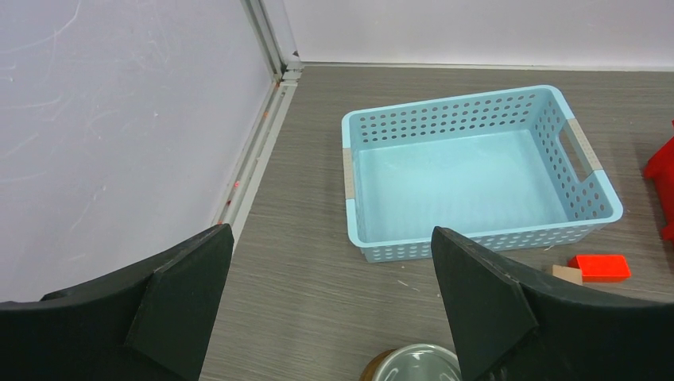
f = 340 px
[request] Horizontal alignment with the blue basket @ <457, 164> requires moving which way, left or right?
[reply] I'm going with right.
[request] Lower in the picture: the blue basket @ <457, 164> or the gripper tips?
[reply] In the picture, the gripper tips appear lower than the blue basket @ <457, 164>.
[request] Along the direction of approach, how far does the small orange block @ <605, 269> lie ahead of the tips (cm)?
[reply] The small orange block @ <605, 269> is 9.8cm ahead.
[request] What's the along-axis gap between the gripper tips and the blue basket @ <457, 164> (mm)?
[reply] Looks like 279mm.
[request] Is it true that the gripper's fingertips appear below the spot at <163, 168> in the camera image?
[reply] Yes.
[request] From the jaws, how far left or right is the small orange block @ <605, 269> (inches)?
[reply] Around 12.2in to the right.
